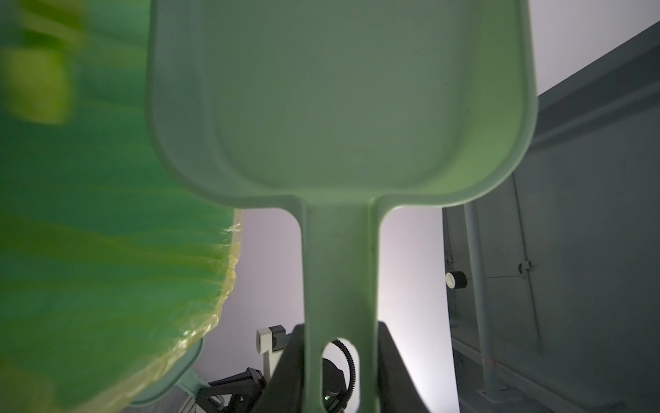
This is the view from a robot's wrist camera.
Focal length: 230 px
<question>Could you estimate how far point (388, 319) is from the camera? Reply in plain English.</question>
<answer>I'd estimate 89.2 centimeters.</answer>
<question>Give the range difference of point (398, 274) relative to point (479, 191). Reply in plain English.</question>
<answer>It's 84.4 centimeters farther away.</answer>
<question>Work out how far point (479, 191) is from point (298, 213). Reply in plain English.</question>
<answer>Estimated: 5.8 centimeters.</answer>
<question>If I'm looking through this camera, how far away is point (524, 131)? Reply in plain English.</question>
<answer>Maybe 8.0 centimeters.</answer>
<question>depth from camera for point (296, 366)
Reply in plain English.</question>
<answer>6.7 centimeters or so.</answer>
<question>Distance, point (362, 385) to point (388, 319)? Reply in plain English.</question>
<answer>The distance is about 92.6 centimeters.</answer>
<question>Please compute the straight-line distance between point (398, 274) and point (524, 131). Reply in plain English.</question>
<answer>Close to 90.6 centimeters.</answer>
<question>What's the camera's distance to point (298, 213)? Reply in plain English.</question>
<answer>Somewhere near 7.5 centimeters.</answer>
